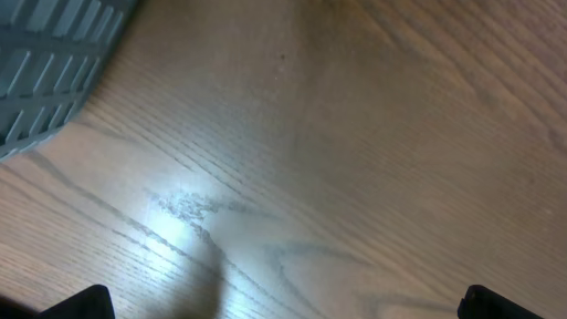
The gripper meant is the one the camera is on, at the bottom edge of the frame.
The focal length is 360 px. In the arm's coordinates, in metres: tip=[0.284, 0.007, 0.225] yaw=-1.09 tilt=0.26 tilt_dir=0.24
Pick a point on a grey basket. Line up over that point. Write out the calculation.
Grey basket: at (23, 34)
Going straight down, the gripper lands at: (266, 164)
Error right in the picture ≈ -0.110 m
Error up in the picture ≈ 0.082 m
Picture right, in the arm's axes = (cos(yaw), sin(yaw)) = (cos(-1.09), sin(-1.09)) = (0.462, -0.887)
Picture up, in the arm's axes = (-sin(yaw), cos(yaw)) = (0.887, 0.462)
Move = error right * picture right + error up * picture up = -0.110 * (0.462, -0.887) + 0.082 * (0.887, 0.462) = (0.022, 0.135) m
New position = tip + move = (0.284, 0.007) + (0.022, 0.135) = (0.306, 0.142) m
Length of the move = sqrt(0.022^2 + 0.135^2) = 0.137 m
Lined up already (within 0.02 m)? 0.137 >= 0.02, so no
